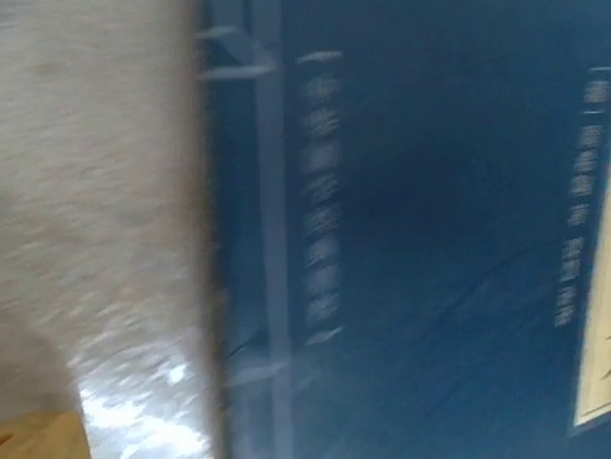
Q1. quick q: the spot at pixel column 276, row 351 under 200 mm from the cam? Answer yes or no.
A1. Yes

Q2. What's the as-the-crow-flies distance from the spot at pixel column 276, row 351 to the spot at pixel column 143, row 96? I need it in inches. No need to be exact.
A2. 2 in

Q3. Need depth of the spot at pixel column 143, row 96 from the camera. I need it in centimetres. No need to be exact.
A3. 9 cm

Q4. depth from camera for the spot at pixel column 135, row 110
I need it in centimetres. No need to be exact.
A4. 9 cm

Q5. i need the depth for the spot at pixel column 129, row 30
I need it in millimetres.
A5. 91 mm

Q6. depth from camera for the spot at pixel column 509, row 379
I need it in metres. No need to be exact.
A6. 0.13 m

